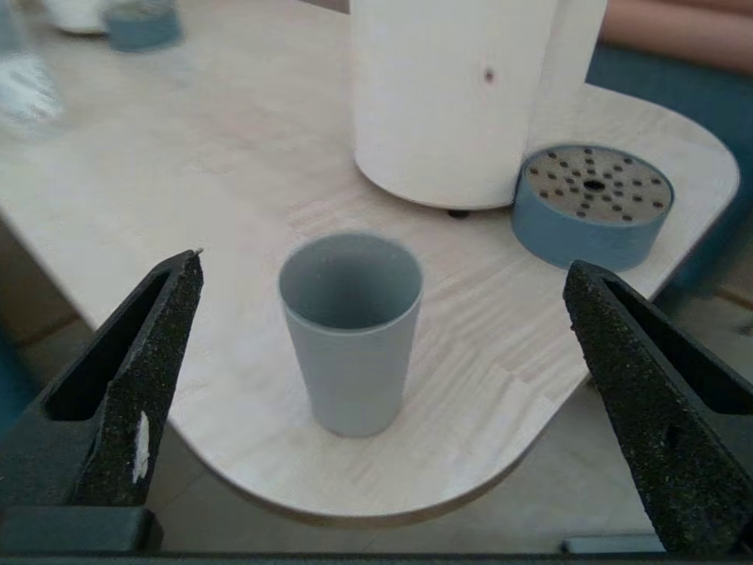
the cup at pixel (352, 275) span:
0.13 metres.
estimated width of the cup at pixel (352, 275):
0.07 metres.
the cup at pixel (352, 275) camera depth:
0.32 metres.
